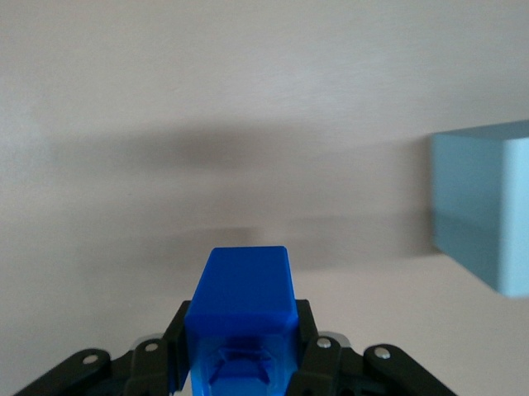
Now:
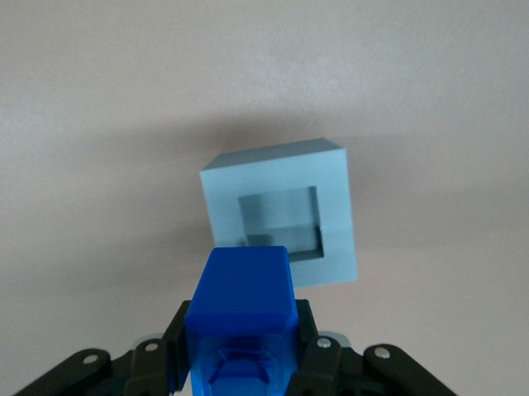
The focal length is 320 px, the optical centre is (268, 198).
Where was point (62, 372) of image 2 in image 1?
on the gripper
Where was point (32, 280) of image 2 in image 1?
[186, 280]
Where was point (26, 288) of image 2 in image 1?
[178, 289]
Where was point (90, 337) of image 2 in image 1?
hidden
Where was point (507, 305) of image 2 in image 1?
out of view
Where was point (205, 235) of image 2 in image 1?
[396, 230]
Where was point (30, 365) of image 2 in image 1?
hidden
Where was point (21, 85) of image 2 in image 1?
[210, 50]
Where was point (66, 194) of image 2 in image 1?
[242, 180]
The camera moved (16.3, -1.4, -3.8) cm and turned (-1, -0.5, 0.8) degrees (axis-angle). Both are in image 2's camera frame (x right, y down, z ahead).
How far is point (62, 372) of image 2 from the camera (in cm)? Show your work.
Match in image 1: it moves with the camera, so can't triangulate
Depth ≈ 9.5 cm
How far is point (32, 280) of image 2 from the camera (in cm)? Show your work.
Match in image 1: (186, 280)
Lens distortion: small
Without the rotation = (186, 280) rotated by (1, 0.5, -0.8) degrees = (190, 275)
Disparity in x = 190 - 32 = 158 px
Pixels from centre = 190 - 268 = -78 px
Depth = (focal length × move right - pixels from centre × move ahead) / disparity = (320 × 16.3 - (-78) × (-3.8)) / 158 = (5216 - 296.4) / 158 = 4919.6 / 158 = 31.1 cm
